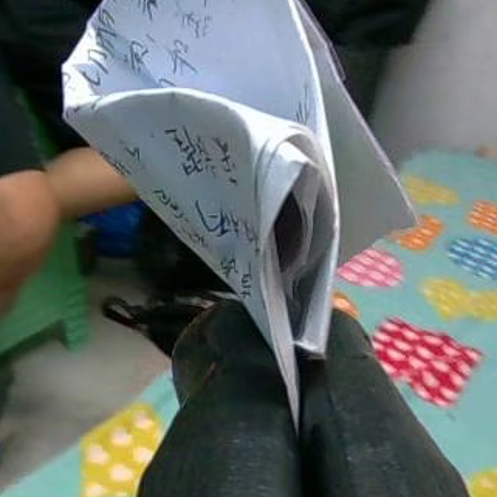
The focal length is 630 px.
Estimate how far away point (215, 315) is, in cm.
9.0
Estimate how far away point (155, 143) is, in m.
0.100
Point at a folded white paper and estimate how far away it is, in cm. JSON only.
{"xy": [212, 112], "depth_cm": 8.5}
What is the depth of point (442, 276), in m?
0.917
